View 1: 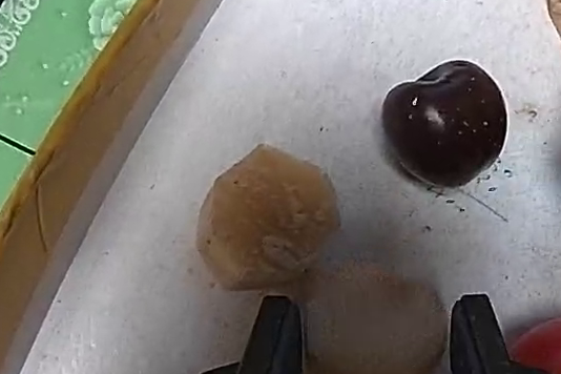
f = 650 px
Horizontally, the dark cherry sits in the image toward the right.
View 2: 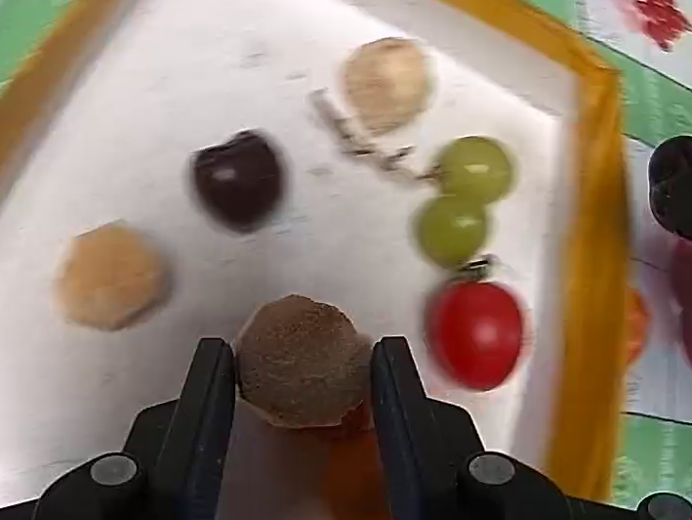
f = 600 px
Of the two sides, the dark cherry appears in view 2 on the left.
